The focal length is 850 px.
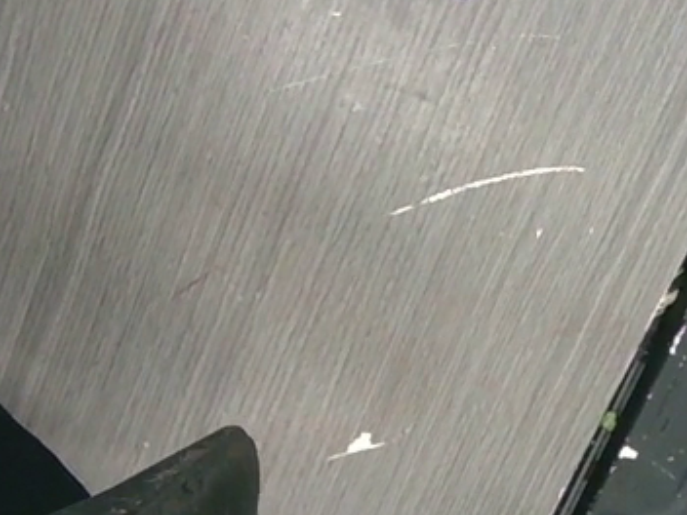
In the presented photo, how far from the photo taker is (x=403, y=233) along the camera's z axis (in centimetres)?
33.2

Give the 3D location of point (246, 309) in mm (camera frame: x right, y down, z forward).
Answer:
(-35, 20, 330)

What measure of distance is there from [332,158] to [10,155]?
10.6 cm

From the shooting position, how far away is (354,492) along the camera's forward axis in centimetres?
35.6

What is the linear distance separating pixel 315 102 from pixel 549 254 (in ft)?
0.365

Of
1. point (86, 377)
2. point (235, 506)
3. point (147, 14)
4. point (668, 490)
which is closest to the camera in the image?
point (235, 506)

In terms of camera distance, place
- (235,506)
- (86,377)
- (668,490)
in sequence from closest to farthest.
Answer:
(235,506) < (86,377) < (668,490)

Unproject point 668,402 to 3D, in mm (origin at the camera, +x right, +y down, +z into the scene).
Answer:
(150, 67, 368)

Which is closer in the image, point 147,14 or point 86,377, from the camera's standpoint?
point 147,14

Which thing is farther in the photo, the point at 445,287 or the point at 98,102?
the point at 445,287

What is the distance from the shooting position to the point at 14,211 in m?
0.311

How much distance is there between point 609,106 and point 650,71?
0.022 meters

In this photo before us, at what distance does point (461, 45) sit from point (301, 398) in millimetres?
149

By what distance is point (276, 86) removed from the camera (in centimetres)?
31.3

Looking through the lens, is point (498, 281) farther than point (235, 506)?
Yes

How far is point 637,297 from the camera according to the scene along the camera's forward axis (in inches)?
13.88

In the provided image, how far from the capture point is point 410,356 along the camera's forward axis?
344 mm

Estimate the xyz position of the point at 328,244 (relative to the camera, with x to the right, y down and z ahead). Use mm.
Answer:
(-4, -4, 329)

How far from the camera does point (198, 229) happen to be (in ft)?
1.052

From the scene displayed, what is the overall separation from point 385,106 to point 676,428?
0.657 feet

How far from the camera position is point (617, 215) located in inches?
13.51

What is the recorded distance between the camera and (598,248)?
0.345 meters

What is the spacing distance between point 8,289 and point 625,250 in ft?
0.773
